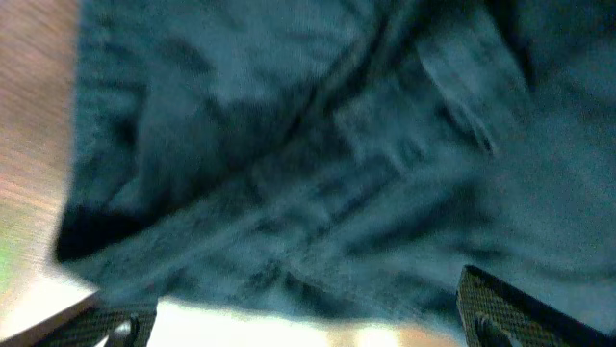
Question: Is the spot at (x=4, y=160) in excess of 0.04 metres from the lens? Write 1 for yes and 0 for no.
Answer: 1

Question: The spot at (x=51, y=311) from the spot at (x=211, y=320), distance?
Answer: 0.065 metres

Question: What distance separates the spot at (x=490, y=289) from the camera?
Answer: 0.078 metres

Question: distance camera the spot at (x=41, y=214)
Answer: 0.086 metres

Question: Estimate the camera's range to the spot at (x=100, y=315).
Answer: 0.070 metres

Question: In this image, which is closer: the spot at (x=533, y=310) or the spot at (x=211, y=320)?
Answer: The spot at (x=533, y=310)

